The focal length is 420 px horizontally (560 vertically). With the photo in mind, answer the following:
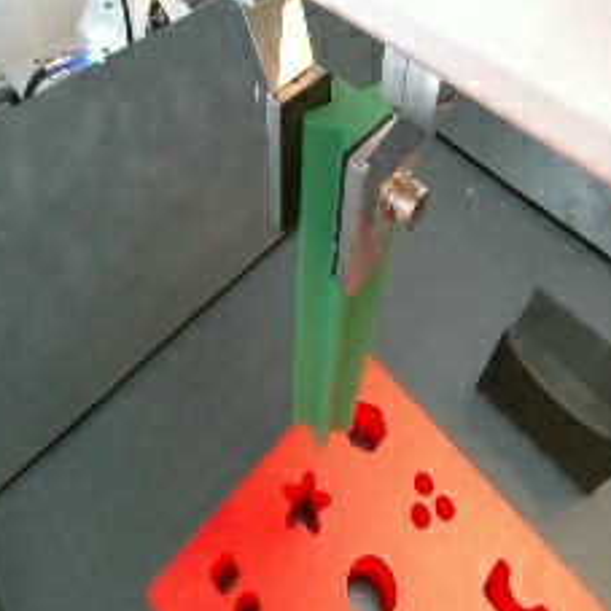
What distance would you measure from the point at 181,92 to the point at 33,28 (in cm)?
47.9

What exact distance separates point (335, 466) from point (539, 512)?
0.19 metres

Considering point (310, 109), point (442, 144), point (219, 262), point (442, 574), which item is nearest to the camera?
point (310, 109)

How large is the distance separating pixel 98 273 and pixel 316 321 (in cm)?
30.4

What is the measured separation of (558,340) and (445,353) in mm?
113

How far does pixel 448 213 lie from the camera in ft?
1.79

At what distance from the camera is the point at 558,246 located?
523mm

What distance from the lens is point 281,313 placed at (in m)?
0.47

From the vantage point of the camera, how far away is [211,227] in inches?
18.19

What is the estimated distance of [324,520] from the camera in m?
0.32

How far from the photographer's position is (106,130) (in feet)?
1.31

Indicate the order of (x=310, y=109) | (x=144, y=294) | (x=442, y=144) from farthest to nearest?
(x=442, y=144) → (x=144, y=294) → (x=310, y=109)

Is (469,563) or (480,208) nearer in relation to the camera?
(469,563)

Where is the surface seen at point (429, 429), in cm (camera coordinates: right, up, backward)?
(10.3, -7.8, -35.1)

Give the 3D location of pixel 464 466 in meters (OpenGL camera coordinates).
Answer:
(0.127, -0.097, -0.336)

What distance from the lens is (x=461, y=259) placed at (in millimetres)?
510

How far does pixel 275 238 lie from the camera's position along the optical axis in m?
0.51

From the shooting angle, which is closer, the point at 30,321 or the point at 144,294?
the point at 30,321

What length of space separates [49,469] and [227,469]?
0.538 feet

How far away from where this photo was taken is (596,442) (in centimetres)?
34.7

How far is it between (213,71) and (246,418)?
276 mm

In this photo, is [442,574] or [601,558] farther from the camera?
[601,558]

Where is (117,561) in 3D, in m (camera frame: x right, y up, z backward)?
(-0.158, -0.161, -0.343)
